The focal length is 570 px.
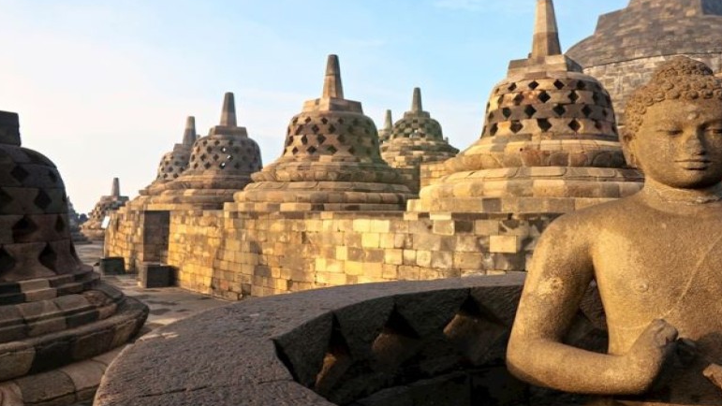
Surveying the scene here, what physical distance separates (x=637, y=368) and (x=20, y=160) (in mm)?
3818

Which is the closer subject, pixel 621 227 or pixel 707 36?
pixel 621 227

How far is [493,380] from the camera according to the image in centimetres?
289

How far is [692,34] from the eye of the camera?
2342cm

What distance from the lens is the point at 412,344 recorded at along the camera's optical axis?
2762 mm

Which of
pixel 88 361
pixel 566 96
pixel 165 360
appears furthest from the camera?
pixel 566 96

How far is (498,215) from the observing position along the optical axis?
615cm

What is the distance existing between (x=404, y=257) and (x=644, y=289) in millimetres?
5406

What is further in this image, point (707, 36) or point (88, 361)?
point (707, 36)

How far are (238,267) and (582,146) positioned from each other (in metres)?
6.42

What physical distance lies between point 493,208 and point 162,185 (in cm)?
1335

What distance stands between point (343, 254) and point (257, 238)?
92.9 inches

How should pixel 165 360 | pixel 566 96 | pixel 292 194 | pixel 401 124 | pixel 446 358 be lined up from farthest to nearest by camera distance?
1. pixel 401 124
2. pixel 292 194
3. pixel 566 96
4. pixel 446 358
5. pixel 165 360

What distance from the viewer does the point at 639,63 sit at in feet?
79.0

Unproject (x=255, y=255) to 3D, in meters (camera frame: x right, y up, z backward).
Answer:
(-1.83, -0.91, -10.05)

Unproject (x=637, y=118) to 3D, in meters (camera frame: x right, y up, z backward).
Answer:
(0.98, 0.30, -1.96)

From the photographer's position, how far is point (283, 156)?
12088 millimetres

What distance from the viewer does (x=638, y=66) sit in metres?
24.0

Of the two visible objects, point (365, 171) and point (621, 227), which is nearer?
point (621, 227)

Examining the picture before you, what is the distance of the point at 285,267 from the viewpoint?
9.35m

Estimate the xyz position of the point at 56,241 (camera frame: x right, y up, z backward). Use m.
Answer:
(-2.08, -0.26, -4.00)

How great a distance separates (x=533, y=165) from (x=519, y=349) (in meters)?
5.87

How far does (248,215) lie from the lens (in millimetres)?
10486
